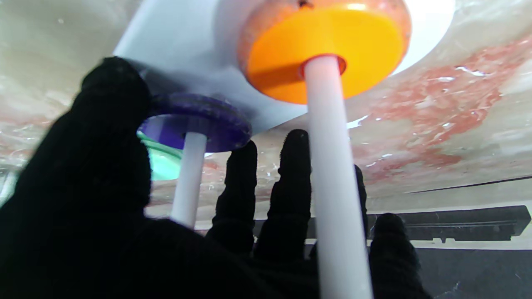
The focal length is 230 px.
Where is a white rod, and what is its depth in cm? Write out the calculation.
Position in the image: (342, 251)
Endpoints: (313, 180), (355, 176)
Size in pixels = sqrt((355 - 313)^2 + (180 - 176)^2) = 42 px
Actual size: about 1.1 cm
Depth = focal length * actual size / size in pixels = 230 * 1.1 / 42 = 6.0 cm
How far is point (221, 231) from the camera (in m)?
0.13
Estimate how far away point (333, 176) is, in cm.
6.0
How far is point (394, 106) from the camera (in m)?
0.15
